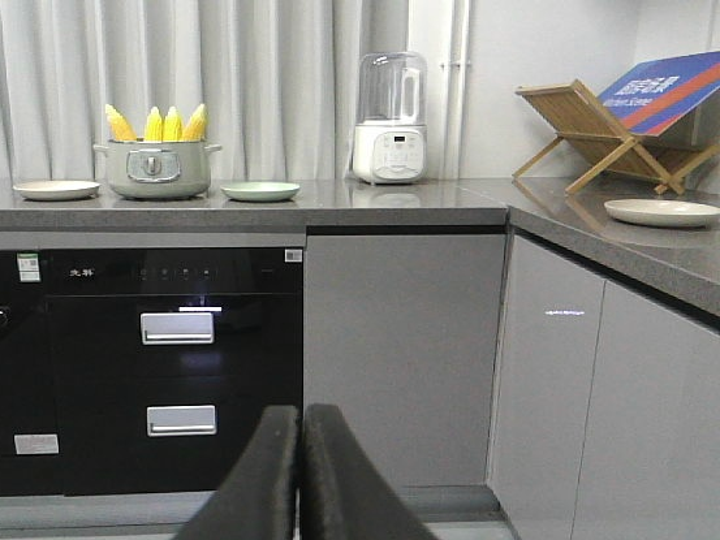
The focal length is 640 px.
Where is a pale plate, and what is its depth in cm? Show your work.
Pixel: (244, 191)
Edge pixels: (223, 191), (297, 191)
Span in pixels = 297 − 223 = 74 px
Actual span ≈ 17.9 cm
Distance from the camera = focal length × actual span / span in pixels = 640 × 17.9 / 74 = 154.8 cm
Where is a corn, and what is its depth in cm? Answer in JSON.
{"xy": [194, 130], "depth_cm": 155.3}
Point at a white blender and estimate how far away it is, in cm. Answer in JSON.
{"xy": [388, 146], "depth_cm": 181.5}
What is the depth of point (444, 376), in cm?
156.7
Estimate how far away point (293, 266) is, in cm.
147.3
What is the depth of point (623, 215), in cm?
120.0
